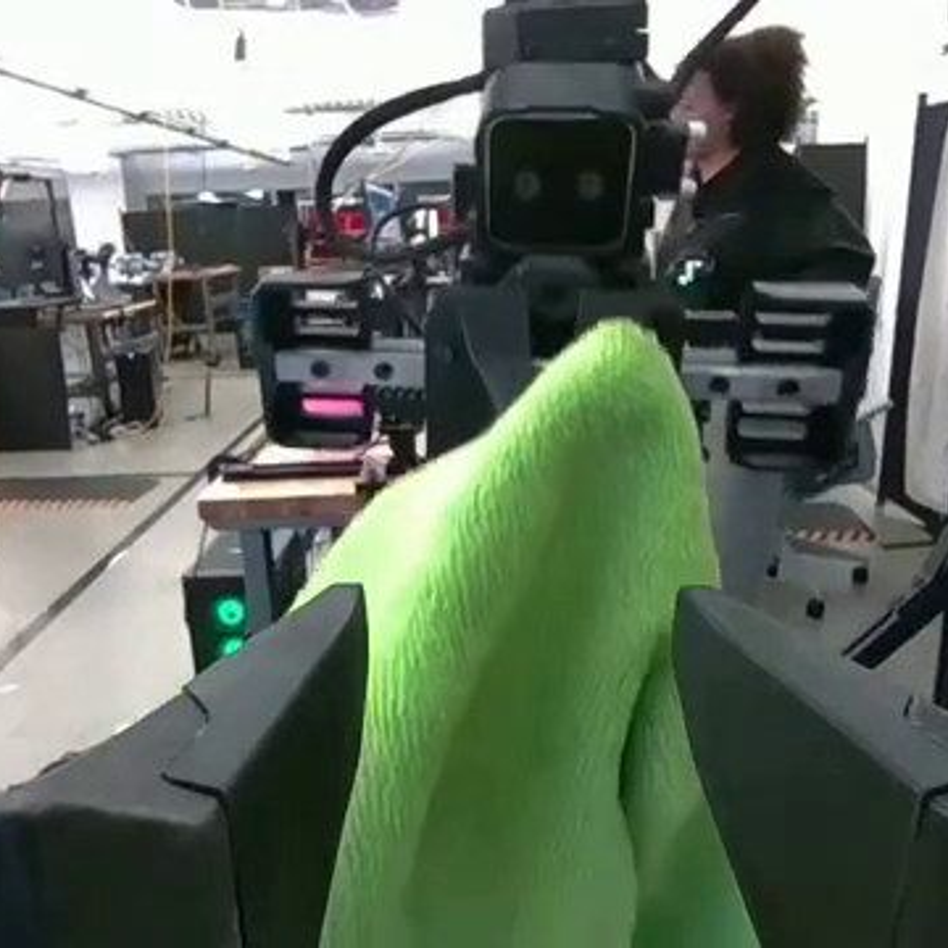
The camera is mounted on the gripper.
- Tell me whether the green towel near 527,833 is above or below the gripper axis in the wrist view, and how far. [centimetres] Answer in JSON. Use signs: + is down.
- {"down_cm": 4}
